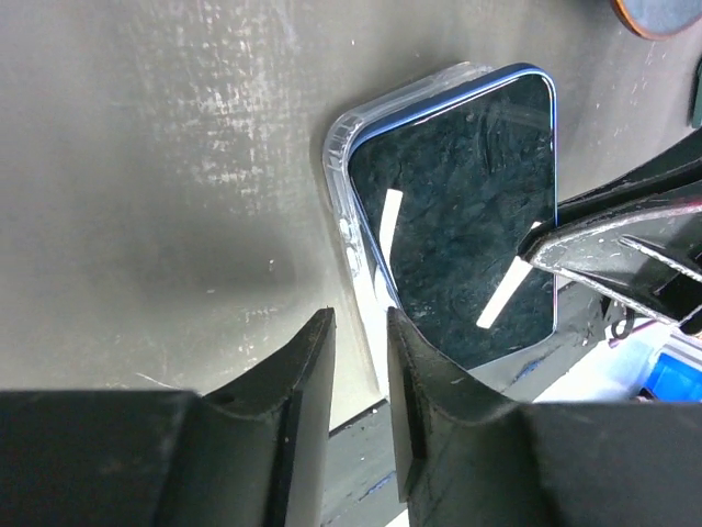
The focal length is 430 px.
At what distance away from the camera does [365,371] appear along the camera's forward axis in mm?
201

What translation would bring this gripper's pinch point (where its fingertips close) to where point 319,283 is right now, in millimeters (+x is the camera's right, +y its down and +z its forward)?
(-14, -12, 7)

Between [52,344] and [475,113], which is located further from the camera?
[475,113]

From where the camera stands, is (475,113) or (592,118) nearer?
(475,113)

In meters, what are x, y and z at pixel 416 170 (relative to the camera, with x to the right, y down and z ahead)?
(0.019, -0.030, 0.136)

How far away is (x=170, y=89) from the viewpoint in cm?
9.9

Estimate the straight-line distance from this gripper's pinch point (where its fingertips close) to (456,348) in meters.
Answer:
0.059

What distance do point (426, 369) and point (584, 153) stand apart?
21.7 cm

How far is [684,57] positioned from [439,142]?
0.265m

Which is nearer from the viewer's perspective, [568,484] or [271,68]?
[568,484]

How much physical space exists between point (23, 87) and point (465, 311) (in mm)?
154

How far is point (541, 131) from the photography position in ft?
0.476

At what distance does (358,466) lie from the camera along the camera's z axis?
0.751 feet

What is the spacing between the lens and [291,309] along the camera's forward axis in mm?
153

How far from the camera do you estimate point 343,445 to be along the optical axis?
0.697ft

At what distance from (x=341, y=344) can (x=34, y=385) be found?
105mm

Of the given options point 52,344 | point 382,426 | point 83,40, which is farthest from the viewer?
point 382,426

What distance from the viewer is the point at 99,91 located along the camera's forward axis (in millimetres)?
91

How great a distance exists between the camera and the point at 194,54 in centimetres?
9.9

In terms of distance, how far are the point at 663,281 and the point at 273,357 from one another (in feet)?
0.583

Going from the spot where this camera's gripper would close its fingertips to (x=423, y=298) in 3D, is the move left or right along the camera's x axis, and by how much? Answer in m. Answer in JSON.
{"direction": "right", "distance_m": 0.025}

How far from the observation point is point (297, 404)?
0.077 m

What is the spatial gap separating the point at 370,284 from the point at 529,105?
0.083 meters

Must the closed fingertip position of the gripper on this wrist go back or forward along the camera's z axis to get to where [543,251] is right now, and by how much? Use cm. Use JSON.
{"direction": "forward", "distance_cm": 2.0}

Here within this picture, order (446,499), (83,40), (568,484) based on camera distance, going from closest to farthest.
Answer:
1. (568,484)
2. (446,499)
3. (83,40)

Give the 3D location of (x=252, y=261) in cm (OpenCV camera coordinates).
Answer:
(-3.2, -0.1, 13.4)

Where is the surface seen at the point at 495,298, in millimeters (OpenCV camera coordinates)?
(59, 14, 181)
